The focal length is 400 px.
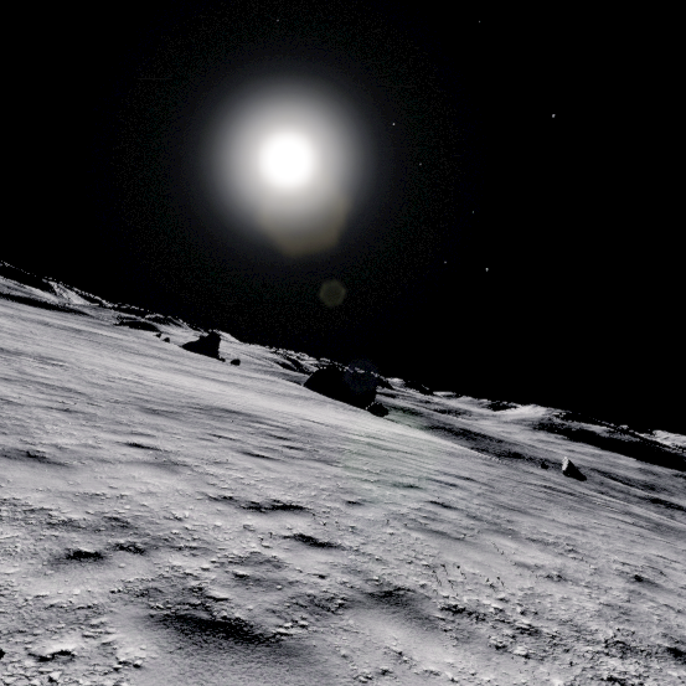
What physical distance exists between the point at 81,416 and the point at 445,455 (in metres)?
14.5

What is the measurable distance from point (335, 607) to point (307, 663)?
772mm

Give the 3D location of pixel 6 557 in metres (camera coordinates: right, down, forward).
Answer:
(-2.56, 1.64, 3.10)

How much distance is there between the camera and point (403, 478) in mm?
9775

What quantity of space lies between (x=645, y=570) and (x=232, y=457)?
779cm

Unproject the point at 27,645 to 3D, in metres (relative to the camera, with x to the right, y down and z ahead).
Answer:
(-1.81, 1.74, 2.35)

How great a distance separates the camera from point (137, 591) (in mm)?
3071

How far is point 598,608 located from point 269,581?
399 cm

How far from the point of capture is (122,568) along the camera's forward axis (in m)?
3.30

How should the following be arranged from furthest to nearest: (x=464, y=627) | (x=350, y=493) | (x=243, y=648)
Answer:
(x=350, y=493), (x=464, y=627), (x=243, y=648)

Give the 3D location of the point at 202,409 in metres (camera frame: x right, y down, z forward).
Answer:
(-4.80, 2.32, 13.71)

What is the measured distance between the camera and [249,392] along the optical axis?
95.4 feet

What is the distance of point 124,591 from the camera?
3.03 metres

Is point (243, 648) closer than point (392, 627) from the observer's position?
Yes

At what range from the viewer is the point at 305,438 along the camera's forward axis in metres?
12.4

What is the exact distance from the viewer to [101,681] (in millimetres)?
2234

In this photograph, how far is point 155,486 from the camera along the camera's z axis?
530 centimetres

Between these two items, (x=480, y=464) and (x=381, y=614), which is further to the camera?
(x=480, y=464)

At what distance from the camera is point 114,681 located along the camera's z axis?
2.25 meters

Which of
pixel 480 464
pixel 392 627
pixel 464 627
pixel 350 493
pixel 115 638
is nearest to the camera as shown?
pixel 115 638

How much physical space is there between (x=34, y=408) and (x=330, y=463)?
639 centimetres

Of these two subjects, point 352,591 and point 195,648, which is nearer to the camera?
point 195,648

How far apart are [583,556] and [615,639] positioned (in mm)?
3253
